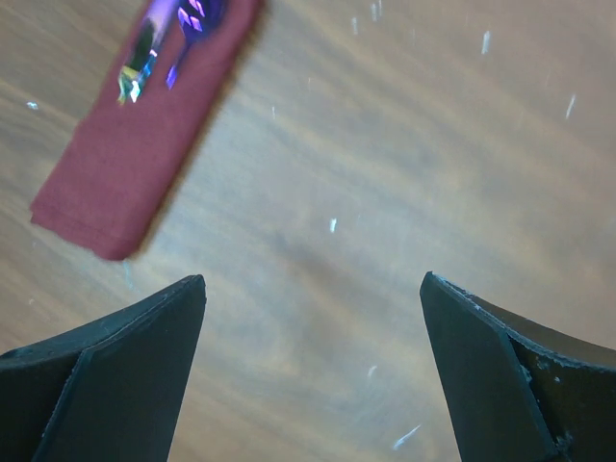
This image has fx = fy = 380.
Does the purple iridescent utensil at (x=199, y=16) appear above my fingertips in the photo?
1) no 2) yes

2

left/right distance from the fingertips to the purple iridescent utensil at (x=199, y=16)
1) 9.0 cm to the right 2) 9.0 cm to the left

2

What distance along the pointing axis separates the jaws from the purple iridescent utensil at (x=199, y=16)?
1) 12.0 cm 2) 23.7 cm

2

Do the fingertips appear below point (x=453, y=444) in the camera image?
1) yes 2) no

2

